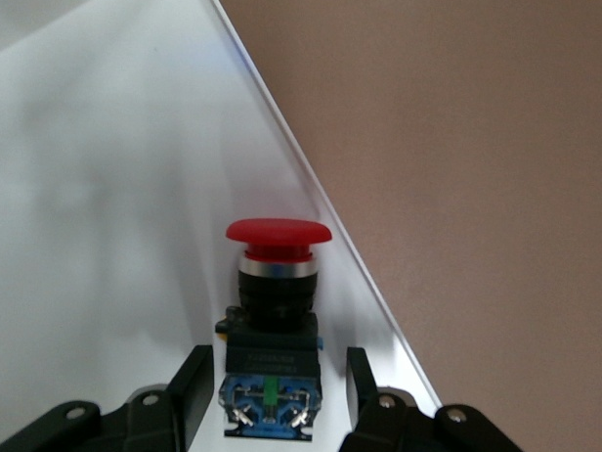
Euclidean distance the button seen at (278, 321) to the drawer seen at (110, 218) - 9 centimetres
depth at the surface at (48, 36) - 16 centimetres
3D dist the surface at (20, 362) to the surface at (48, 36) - 14 centimetres
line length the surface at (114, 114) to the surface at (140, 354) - 11 centimetres
